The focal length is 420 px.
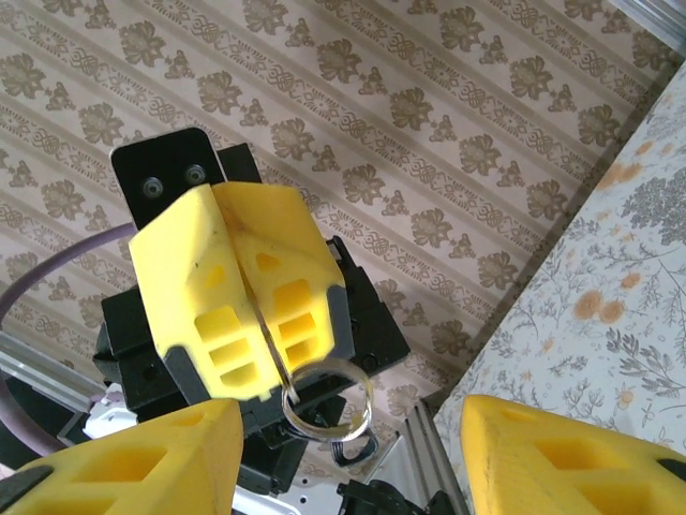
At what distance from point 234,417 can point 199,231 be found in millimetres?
41

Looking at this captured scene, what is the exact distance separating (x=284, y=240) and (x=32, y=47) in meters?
0.805

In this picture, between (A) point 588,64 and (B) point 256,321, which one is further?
(A) point 588,64

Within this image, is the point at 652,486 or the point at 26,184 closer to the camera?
the point at 652,486

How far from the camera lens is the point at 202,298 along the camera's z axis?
0.097 metres

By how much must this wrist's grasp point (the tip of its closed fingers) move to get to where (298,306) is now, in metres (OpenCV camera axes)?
(-0.014, -0.022, 0.020)

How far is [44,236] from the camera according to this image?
2.299 feet

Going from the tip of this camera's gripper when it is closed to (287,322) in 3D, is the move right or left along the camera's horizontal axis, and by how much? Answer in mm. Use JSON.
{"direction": "left", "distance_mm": 17}

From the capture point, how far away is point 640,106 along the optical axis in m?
0.668

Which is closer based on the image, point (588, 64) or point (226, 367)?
point (226, 367)

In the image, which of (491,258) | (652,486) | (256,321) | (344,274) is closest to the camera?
(652,486)

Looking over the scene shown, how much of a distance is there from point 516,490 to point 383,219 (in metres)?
0.641

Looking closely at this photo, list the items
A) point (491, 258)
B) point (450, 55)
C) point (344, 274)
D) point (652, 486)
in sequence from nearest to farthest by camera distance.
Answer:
point (652, 486)
point (344, 274)
point (450, 55)
point (491, 258)

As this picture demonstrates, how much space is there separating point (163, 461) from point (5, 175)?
839 mm

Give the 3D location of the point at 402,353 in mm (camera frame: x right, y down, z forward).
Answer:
(21, 36, 158)

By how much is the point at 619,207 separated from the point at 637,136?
131mm

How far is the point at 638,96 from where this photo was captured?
665 mm

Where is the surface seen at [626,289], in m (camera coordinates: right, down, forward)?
(0.302, 0.034, 0.446)

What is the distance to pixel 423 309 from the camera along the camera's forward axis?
72.3cm

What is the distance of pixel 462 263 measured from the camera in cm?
71.0

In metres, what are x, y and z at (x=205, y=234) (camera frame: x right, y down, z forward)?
(-0.031, -0.005, 0.091)

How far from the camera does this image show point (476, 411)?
0.083 metres

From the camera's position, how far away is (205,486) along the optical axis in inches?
2.82

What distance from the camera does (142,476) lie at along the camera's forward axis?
72mm

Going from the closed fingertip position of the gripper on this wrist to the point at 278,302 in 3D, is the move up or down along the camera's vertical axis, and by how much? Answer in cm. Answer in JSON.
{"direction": "up", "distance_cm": 2.4}

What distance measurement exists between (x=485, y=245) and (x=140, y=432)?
0.689 meters

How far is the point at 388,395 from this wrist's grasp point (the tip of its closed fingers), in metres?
0.692
